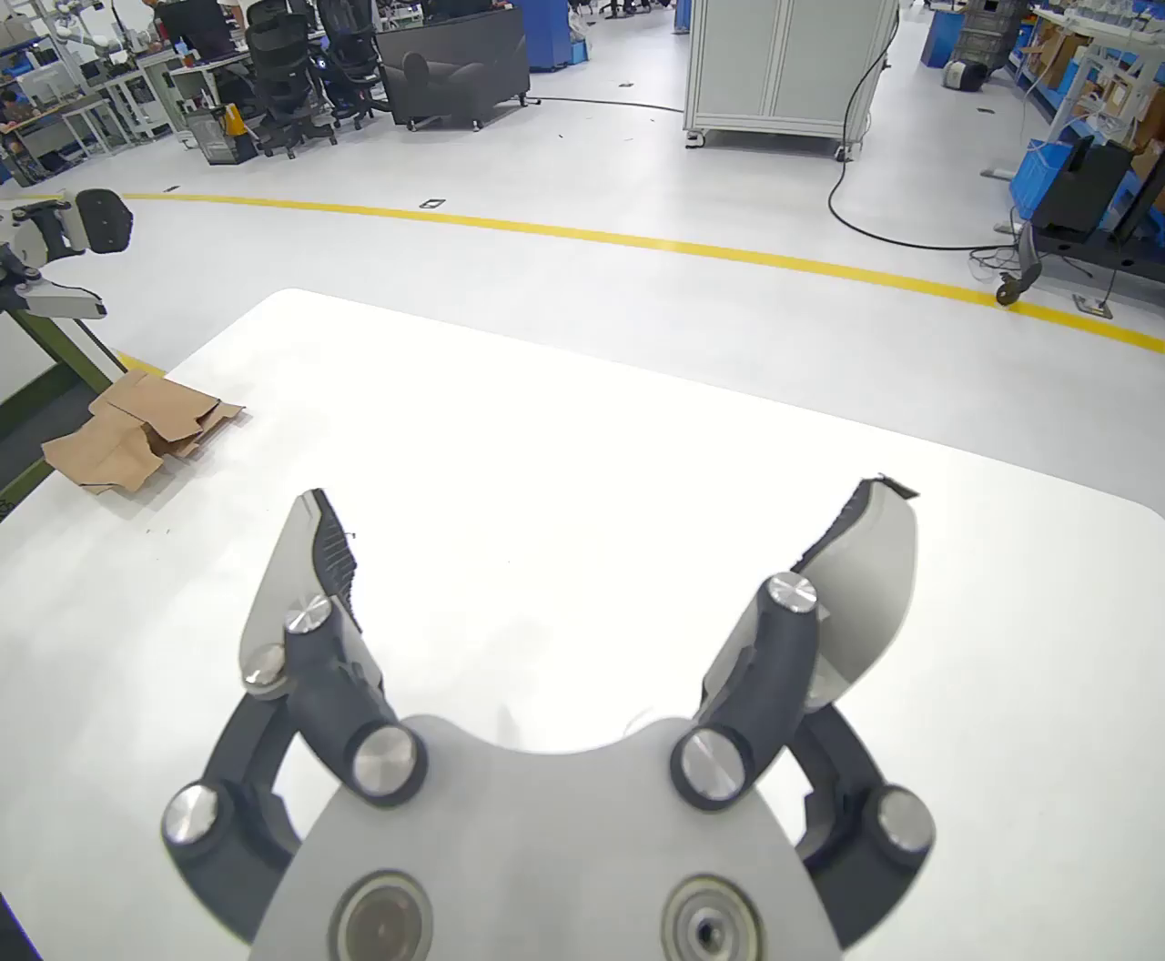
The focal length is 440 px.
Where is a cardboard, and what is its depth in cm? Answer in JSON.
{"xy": [143, 419], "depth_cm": 43.6}
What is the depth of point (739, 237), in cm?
180.8
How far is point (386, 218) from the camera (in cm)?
219.5
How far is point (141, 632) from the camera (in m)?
0.334
